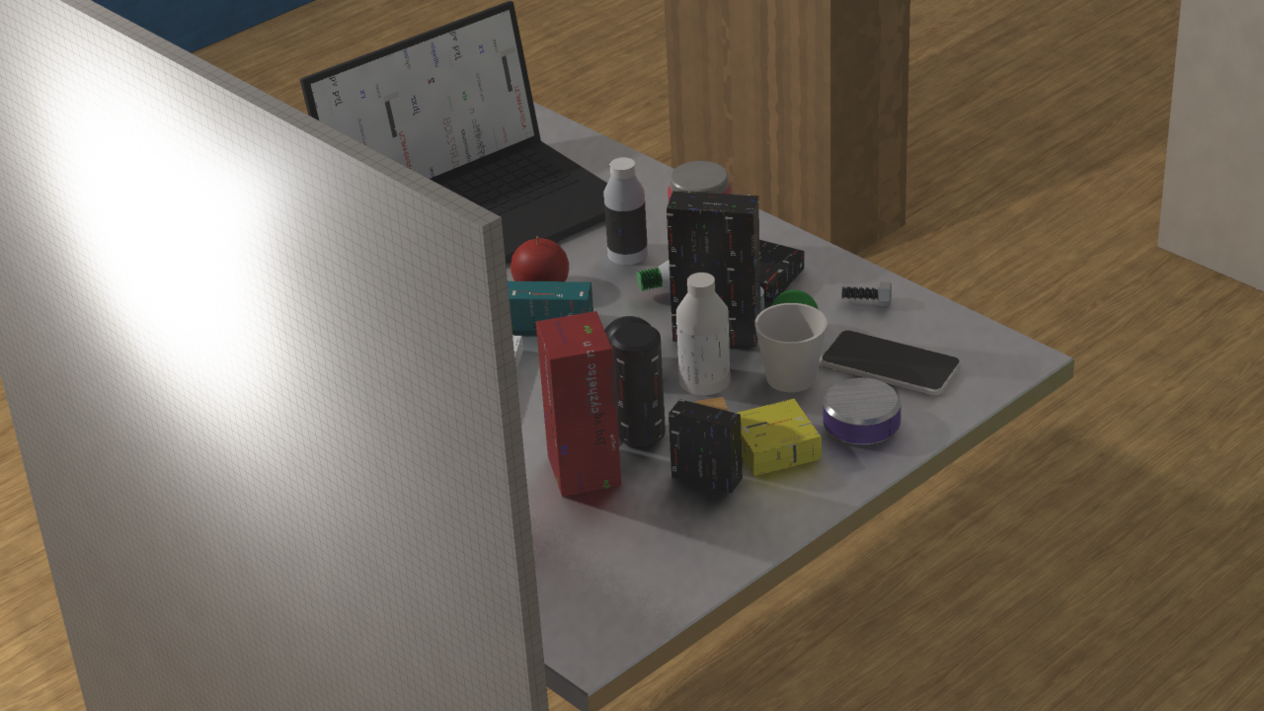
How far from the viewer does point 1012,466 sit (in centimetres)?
364.4

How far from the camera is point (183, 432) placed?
2.41 m

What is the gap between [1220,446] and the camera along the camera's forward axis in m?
3.66

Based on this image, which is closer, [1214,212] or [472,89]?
[472,89]

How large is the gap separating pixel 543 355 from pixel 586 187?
0.60 m

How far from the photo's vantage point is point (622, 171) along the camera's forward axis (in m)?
2.73

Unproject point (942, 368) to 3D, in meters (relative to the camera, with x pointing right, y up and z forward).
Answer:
(0.350, -0.015, 2.563)

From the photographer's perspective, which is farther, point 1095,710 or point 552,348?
point 1095,710

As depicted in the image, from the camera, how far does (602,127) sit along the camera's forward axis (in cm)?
462.1

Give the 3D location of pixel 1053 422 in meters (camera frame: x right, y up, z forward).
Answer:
(0.692, -0.109, 3.735)

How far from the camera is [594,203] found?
9.477ft

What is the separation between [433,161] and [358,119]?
0.415 feet

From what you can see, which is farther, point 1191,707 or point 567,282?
point 1191,707

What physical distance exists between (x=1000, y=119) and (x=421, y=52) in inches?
77.19

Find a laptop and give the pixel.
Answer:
(463, 123)

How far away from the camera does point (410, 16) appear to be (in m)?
5.08

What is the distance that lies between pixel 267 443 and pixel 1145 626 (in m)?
1.56

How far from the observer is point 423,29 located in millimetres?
5028
